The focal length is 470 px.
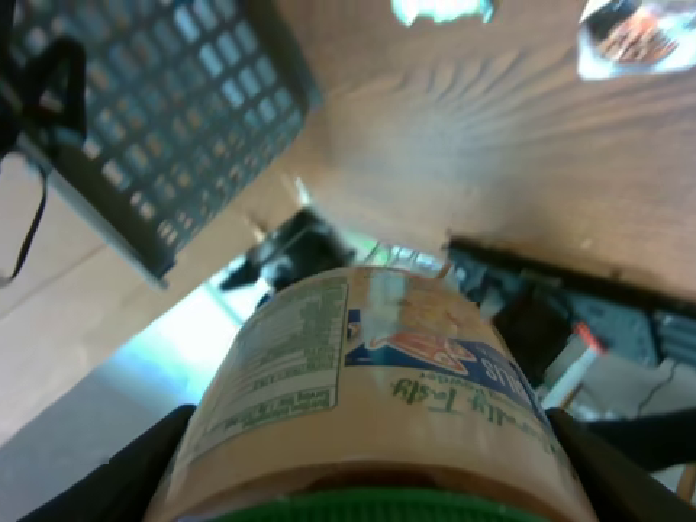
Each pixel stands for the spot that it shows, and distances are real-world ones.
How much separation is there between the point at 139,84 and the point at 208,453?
0.450 metres

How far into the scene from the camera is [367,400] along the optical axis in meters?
0.062

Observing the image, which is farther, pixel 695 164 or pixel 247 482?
pixel 695 164

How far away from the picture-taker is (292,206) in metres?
0.921

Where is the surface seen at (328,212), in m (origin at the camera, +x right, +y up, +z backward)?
(-0.033, 0.088, -0.856)

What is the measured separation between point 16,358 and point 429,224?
0.645 metres

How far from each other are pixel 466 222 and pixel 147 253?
327mm

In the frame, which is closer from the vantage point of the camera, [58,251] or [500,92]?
[500,92]

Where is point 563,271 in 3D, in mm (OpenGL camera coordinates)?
(200, -10, -422)

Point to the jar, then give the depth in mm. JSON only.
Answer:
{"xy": [374, 383], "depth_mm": 65}

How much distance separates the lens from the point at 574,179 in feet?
1.101

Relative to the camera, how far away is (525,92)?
1.042 ft

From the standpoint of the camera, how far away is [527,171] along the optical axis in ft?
1.222

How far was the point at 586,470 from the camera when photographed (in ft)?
0.210

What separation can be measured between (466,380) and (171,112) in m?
0.460

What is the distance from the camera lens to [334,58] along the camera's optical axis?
484 mm

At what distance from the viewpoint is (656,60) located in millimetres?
214

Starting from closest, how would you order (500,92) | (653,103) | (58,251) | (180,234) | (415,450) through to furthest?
(415,450) < (653,103) < (500,92) < (180,234) < (58,251)
